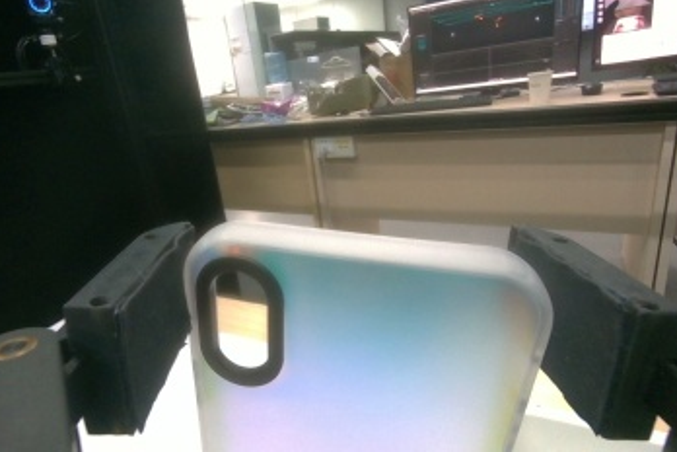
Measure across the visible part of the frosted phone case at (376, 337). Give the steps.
Physical span ≈ 7.0 cm
Endpoints: (191, 337), (547, 337)
Span in the image = 547 - 191 = 356 px
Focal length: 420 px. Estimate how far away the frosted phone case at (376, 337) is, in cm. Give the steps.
Depth = focal length * physical span / span in the image = 420 * 7.0 / 356 = 8.3 cm
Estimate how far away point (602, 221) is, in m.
1.394
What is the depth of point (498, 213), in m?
1.535
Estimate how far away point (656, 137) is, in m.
1.238
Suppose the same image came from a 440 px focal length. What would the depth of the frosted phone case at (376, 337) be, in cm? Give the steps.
Depth = focal length * physical span / span in the image = 440 * 7.0 / 356 = 8.7 cm
